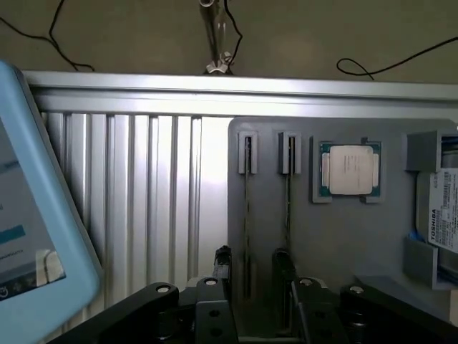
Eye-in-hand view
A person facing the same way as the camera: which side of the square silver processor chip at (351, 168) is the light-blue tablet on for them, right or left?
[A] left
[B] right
[A] left
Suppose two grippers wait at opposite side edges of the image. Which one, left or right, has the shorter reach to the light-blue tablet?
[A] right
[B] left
[B] left
